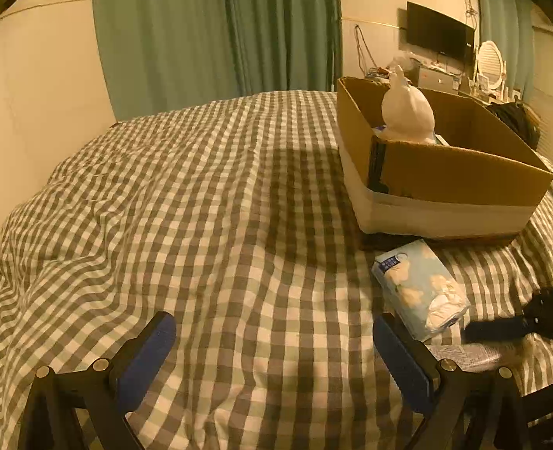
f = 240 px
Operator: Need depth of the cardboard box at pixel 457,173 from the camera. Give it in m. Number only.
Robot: 0.129
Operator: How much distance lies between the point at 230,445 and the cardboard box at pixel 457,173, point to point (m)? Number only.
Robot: 0.222
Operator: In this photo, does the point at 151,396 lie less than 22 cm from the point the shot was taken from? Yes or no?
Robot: Yes.
